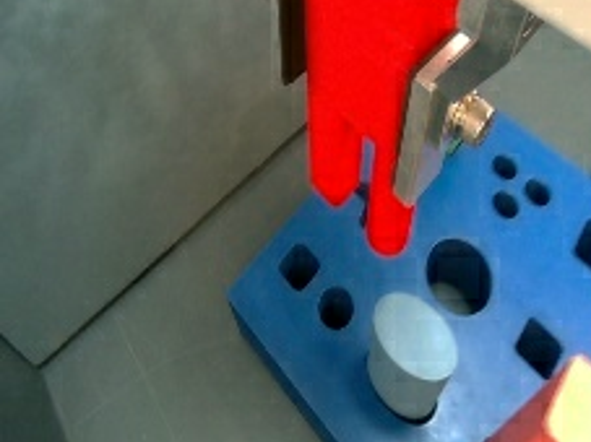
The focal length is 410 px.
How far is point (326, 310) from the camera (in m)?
0.277
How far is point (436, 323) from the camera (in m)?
0.200
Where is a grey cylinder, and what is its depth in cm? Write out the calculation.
Location: (412, 354)
Edge pixels: (383, 400), (429, 307)
Apparent span = sqrt((429 - 383)^2 + (400 - 307)^2) = 104 px
Actual span ≈ 5.3 cm
Depth = focal length * actual span / apparent span = 410 * 5.3 / 104 = 20.9 cm
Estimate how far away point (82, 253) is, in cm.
30.1
